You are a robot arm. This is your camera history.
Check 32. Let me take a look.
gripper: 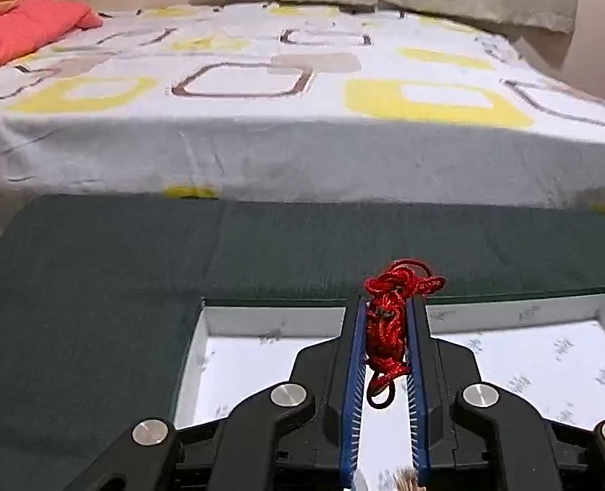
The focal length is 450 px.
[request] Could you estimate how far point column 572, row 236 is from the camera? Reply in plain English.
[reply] The camera sees point column 572, row 236 at a depth of 45.5 centimetres.
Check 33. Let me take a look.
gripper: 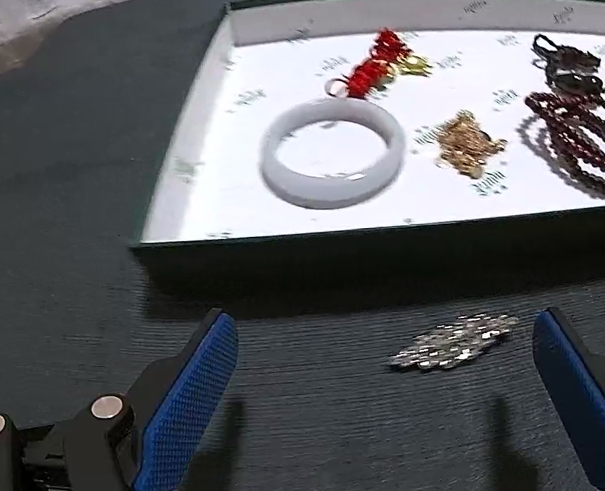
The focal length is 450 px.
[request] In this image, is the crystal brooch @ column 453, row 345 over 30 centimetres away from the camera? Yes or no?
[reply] No.
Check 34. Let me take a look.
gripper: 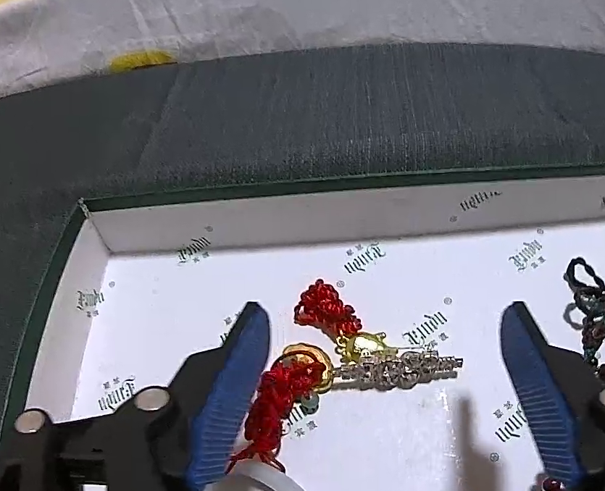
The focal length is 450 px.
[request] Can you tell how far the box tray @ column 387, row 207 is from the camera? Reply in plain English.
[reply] In this image, the depth of the box tray @ column 387, row 207 is roughly 18.2 centimetres.
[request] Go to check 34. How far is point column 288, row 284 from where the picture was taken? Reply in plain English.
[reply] The scene depth at point column 288, row 284 is 18.6 centimetres.
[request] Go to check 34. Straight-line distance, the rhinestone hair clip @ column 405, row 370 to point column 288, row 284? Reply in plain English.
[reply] As the crow flies, the rhinestone hair clip @ column 405, row 370 to point column 288, row 284 is 6.0 centimetres.
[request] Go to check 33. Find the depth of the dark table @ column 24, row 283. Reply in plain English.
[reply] The scene depth at the dark table @ column 24, row 283 is 19.4 centimetres.
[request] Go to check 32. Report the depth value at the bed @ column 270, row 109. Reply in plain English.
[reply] The bed @ column 270, row 109 sits 55.4 centimetres from the camera.
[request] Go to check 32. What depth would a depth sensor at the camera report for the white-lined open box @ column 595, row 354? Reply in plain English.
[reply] The white-lined open box @ column 595, row 354 is at a depth of 29.0 centimetres.
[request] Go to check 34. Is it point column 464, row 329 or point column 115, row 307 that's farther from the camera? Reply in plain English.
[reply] Checking point column 464, row 329 against point column 115, row 307, the farther from the camera turns out to be point column 115, row 307.
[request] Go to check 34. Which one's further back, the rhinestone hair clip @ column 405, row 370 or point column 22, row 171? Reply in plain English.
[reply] Of the two, the rhinestone hair clip @ column 405, row 370 and point column 22, row 171, the farther is point column 22, row 171.
